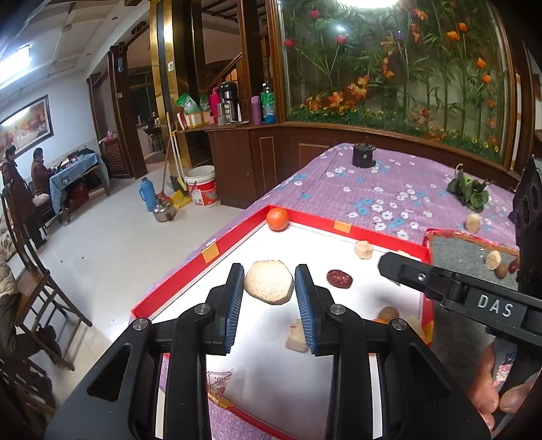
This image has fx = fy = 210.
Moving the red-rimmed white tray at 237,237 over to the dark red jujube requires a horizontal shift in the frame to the right.
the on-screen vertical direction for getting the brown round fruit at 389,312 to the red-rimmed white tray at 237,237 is up
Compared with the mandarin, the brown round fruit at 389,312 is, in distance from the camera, closer.
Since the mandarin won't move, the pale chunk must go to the left in the image to meet it.
